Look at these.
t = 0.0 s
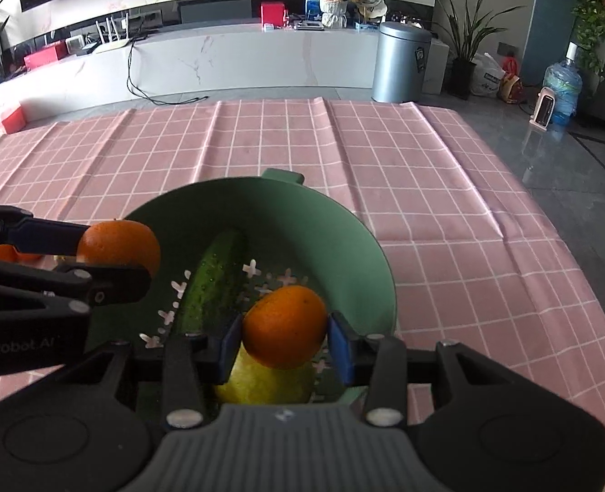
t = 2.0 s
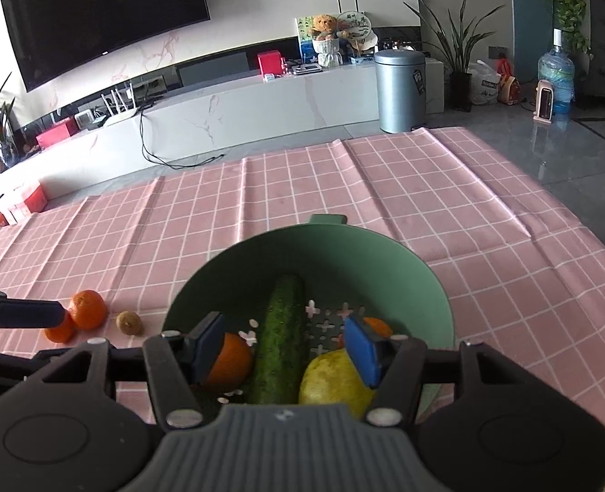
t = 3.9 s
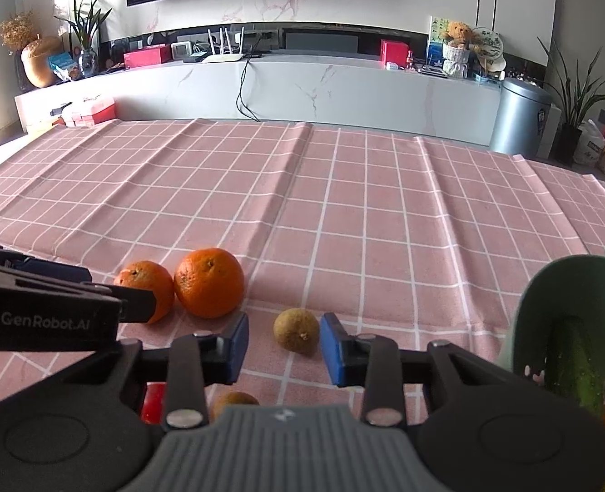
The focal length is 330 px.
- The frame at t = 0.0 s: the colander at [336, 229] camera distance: 244 millimeters
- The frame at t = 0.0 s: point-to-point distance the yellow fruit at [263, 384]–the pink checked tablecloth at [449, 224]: 272 millimeters
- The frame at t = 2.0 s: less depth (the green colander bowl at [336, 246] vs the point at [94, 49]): the green colander bowl at [336, 246]
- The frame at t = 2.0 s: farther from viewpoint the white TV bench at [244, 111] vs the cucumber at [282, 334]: the white TV bench
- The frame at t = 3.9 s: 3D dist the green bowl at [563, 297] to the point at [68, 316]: 240 millimeters
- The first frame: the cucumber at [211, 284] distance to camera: 223 millimeters
